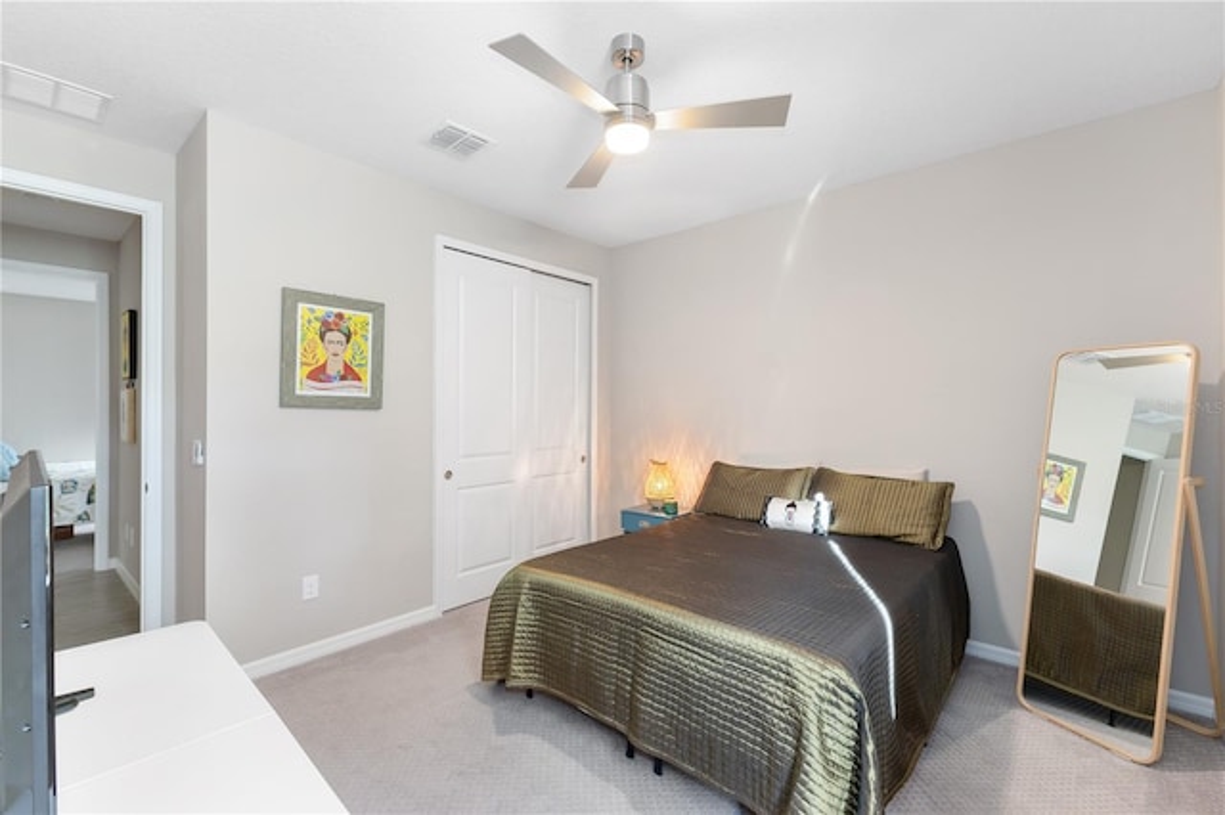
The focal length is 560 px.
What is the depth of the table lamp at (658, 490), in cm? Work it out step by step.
Edges: (655, 459), (662, 514)
Physical size: about 37.7 cm
Size in pixels = sqrt((662 - 655)^2 + (514 - 459)^2) = 55 px
Distance from the camera = focal length * physical size / size in pixels = 560 * 37.7 / 55 = 383.9 cm
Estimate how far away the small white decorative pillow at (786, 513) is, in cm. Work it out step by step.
Edges: (763, 513), (816, 516)
Physical size: about 28.2 cm
Size in pixels = sqrt((816 - 763)^2 + (516 - 513)^2) = 53 px
Distance from the camera = focal length * physical size / size in pixels = 560 * 28.2 / 53 = 298.0 cm
